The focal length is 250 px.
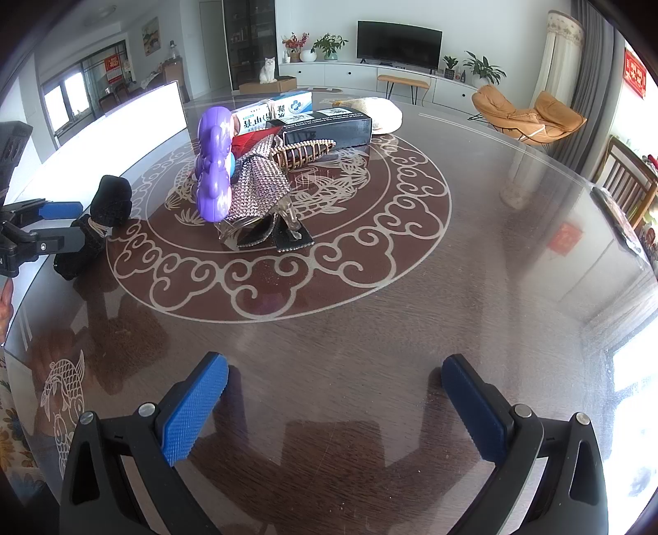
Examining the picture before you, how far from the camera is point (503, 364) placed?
4.40 inches

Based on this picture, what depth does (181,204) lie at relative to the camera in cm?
19.4

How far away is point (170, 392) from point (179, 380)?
42 millimetres

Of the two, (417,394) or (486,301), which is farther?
(486,301)

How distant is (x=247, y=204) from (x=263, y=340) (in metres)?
0.077

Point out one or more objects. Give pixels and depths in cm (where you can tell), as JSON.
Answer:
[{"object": "pouch", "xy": [111, 202]}, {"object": "glittery high-heeled shoe", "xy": [259, 198], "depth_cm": 13.8}]

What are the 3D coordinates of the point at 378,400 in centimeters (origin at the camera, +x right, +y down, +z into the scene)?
(2.1, 5.3, 10.6)

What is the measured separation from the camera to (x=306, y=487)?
82mm

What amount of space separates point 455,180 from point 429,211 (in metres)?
0.072

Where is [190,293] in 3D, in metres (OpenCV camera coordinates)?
(-0.088, 0.006, 0.139)

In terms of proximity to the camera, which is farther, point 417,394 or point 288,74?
point 288,74

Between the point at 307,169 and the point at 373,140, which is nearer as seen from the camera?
the point at 307,169

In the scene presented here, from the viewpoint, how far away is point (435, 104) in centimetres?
191.7

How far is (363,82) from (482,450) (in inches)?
114.92

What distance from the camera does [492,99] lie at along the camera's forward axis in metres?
1.244

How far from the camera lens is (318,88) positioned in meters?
2.190

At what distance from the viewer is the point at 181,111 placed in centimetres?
31.7

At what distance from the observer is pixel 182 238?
0.168 m
